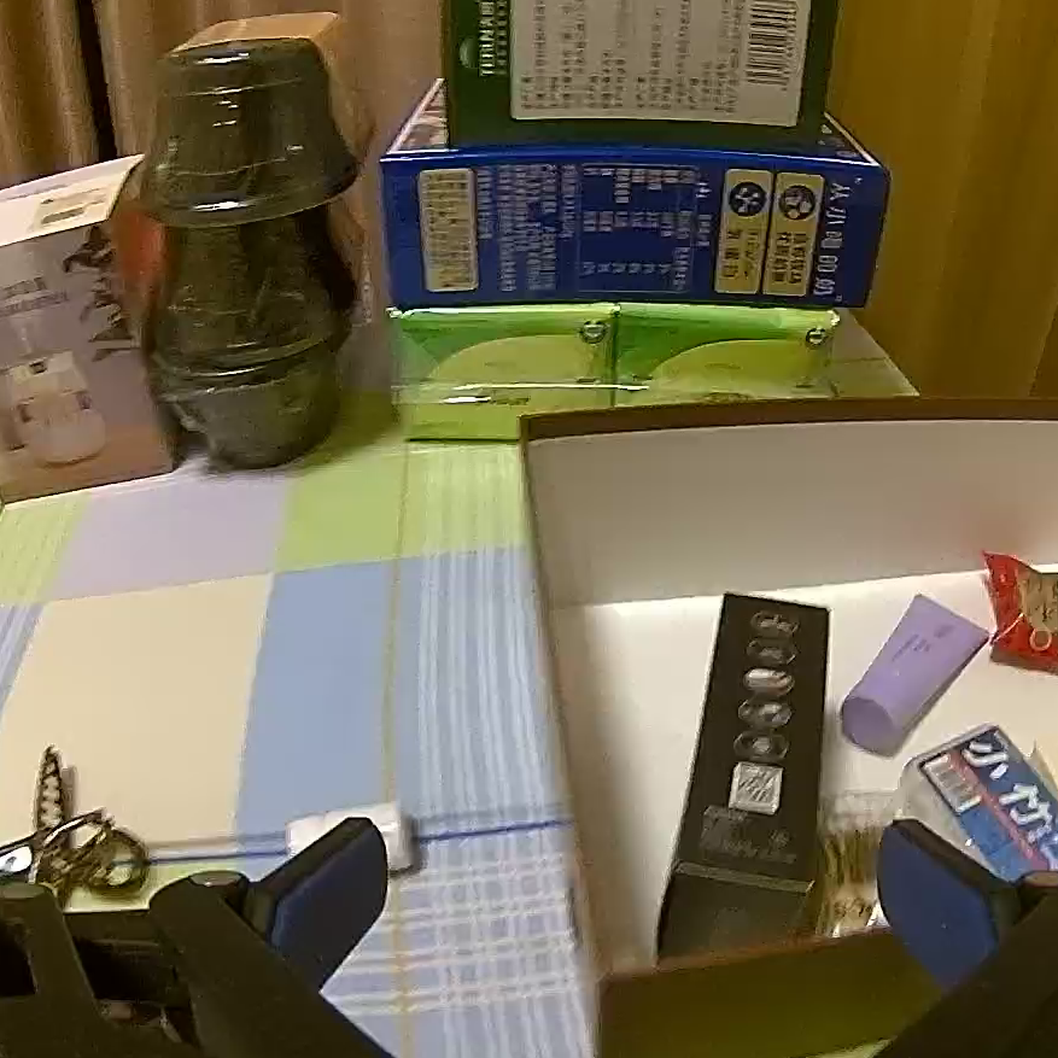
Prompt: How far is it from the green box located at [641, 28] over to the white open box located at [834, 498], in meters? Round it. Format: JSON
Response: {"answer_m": 0.26}

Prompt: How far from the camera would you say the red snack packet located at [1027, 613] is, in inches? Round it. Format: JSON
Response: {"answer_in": 17}

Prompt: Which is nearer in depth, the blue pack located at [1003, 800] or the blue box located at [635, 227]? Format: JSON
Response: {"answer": "blue pack"}

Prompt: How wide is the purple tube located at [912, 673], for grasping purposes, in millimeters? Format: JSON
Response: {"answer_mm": 35}

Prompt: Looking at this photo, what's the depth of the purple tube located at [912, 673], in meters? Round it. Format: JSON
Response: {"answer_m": 0.40}

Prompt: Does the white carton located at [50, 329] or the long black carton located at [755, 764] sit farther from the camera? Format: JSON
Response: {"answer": "white carton"}

